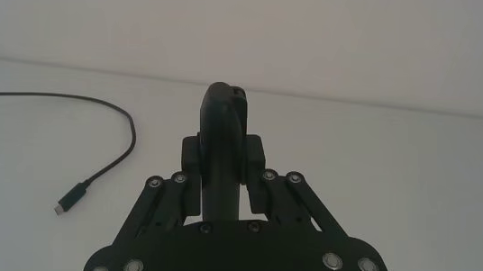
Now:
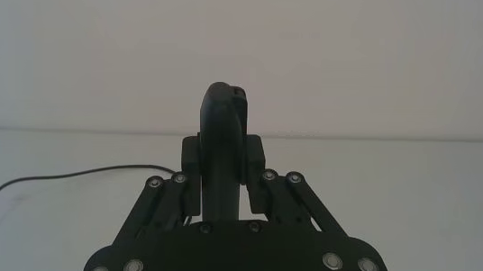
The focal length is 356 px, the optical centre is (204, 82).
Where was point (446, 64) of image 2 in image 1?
[394, 34]
